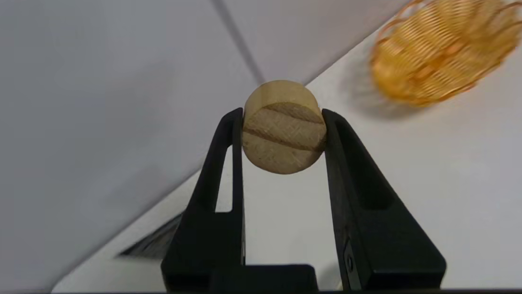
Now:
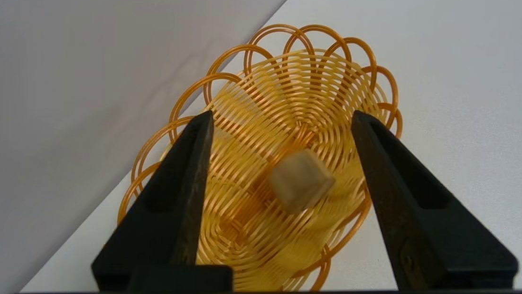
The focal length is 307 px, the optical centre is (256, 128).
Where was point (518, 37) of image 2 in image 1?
out of view
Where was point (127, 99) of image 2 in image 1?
[370, 6]
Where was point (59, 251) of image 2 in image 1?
[310, 83]
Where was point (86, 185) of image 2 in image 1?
[335, 49]
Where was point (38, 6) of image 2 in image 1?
out of view
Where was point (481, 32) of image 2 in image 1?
out of view
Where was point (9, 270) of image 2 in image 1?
[296, 81]
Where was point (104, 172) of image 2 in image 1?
[343, 45]
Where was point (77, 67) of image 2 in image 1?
out of view
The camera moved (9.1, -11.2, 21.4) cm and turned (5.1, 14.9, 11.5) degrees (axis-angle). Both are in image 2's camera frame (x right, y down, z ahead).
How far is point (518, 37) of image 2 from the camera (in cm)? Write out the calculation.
In image 1: out of view, so can't triangulate
Estimated depth ≈ 22.9 cm
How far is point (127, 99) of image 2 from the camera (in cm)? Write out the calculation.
In image 1: (370, 6)
Lens distortion: small
Without the rotation = (370, 6) rotated by (-5.1, -14.9, -11.5) degrees = (262, 31)
Parallax in x = 262 - 127 = 135 px
Pixels from centre = 262 - 256 = 6 px
Depth = (focal length · move right - pixels from centre · move ahead) / parallax = (307 · 9.1 - 6 · 21.4) / 135 = (2793.7 - 128.4) / 135 = 2665.3 / 135 = 19.7 cm
